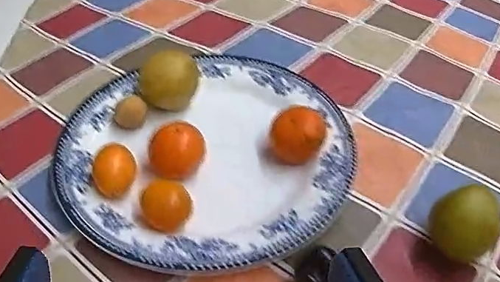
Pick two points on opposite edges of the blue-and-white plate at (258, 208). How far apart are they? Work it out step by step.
Actual size ≈ 21.7 cm
Opposite edges: (59, 203), (350, 128)
Apparent size = √((350 - 59)² + (203 - 128)²) = 301 px
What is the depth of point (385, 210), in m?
0.284
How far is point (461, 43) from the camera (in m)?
0.437
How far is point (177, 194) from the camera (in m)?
0.277
